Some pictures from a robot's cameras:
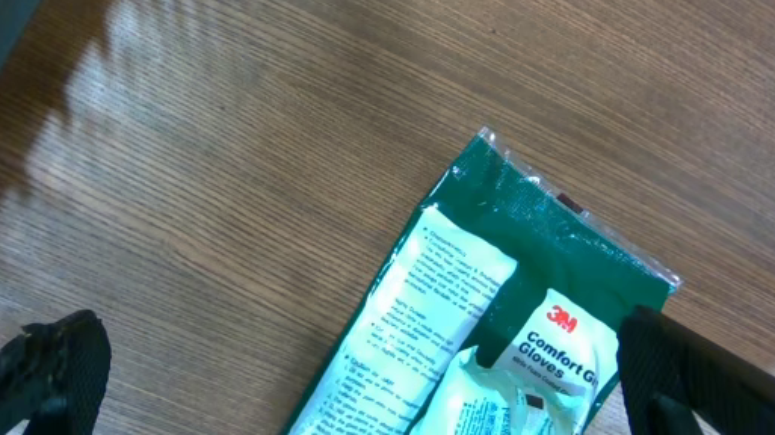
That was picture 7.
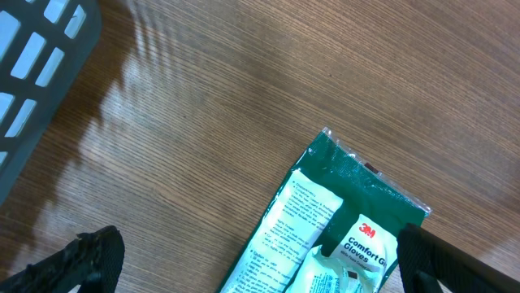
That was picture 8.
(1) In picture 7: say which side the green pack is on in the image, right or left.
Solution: right
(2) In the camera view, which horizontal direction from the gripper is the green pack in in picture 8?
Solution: right
